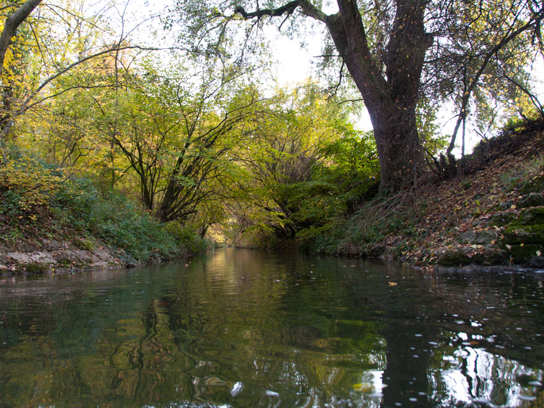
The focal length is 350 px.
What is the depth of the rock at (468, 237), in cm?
652.9
